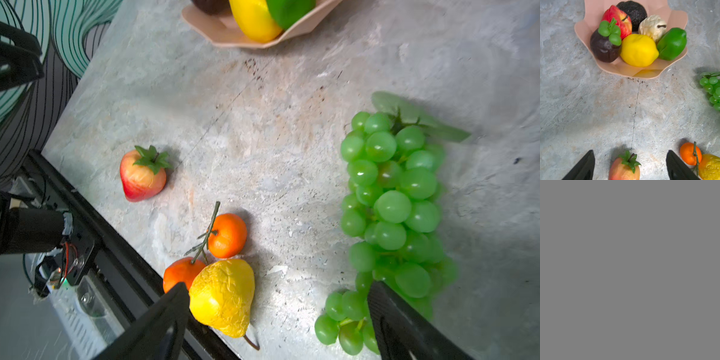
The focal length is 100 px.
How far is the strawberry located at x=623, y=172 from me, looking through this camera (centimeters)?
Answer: 18.1
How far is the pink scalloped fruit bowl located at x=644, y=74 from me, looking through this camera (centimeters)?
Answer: 21.8
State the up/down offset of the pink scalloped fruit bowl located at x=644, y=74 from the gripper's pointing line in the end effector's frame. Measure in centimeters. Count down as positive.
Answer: -2.6
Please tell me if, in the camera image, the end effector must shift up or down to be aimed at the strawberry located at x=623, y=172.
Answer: down
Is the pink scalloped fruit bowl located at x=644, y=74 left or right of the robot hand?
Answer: right
